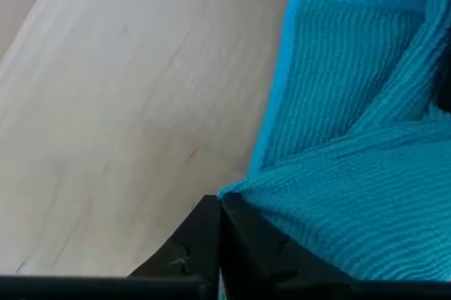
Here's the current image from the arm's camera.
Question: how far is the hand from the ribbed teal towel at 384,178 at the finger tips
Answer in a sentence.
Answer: Distance from the claw tips to the ribbed teal towel at 384,178 is estimated at 0.050 meters.

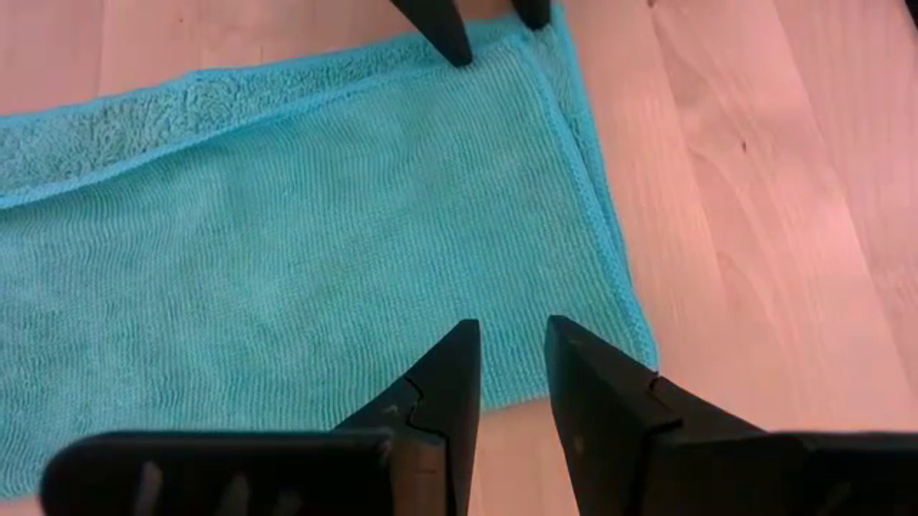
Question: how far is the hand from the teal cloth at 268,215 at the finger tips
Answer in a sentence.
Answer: Distance from the claw tips to the teal cloth at 268,215 is estimated at 0.111 meters.

